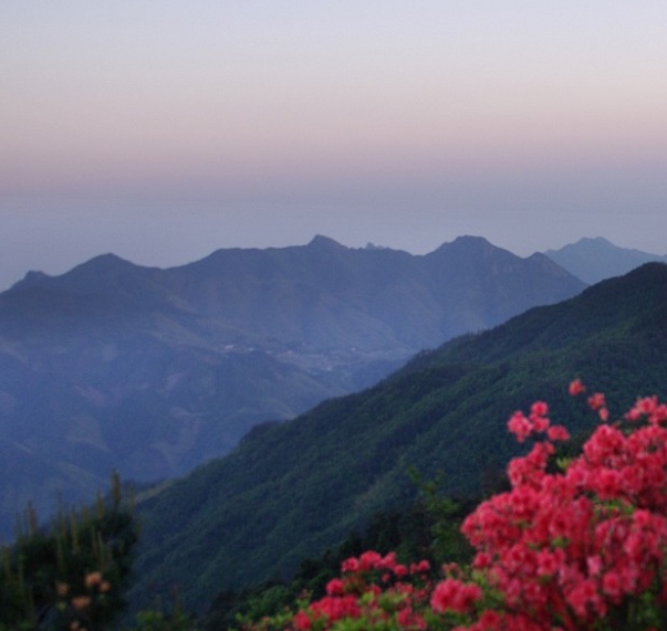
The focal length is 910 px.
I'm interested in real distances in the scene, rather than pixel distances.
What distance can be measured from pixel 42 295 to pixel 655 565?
15.1 meters

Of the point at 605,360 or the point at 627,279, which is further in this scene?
the point at 627,279

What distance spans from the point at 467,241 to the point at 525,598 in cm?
1116

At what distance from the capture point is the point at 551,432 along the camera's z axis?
2.77 meters

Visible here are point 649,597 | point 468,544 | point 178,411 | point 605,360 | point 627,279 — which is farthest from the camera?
point 178,411

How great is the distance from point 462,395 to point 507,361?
194 cm

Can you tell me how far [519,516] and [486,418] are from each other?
2160 centimetres

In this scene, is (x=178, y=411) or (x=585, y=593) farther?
(x=178, y=411)

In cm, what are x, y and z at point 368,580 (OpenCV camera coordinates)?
(16, 120, 410)

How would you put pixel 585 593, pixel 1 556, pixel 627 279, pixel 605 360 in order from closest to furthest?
pixel 585 593, pixel 1 556, pixel 605 360, pixel 627 279

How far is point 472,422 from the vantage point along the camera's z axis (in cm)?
2441

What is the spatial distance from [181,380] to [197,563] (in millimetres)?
38225

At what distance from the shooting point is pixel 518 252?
976 centimetres

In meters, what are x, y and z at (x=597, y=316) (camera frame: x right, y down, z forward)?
(8.70, 0.04, 29.41)

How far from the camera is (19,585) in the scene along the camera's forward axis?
3259mm

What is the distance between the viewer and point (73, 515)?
3520 mm

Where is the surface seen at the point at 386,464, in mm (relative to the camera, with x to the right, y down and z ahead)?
(1716, 4792, 29060)

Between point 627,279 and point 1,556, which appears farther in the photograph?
point 627,279

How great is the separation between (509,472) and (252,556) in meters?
23.3

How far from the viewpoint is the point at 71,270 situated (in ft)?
32.4

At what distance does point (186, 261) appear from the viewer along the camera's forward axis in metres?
10.1

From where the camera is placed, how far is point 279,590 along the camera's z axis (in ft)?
25.6

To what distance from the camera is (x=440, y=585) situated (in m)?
2.60
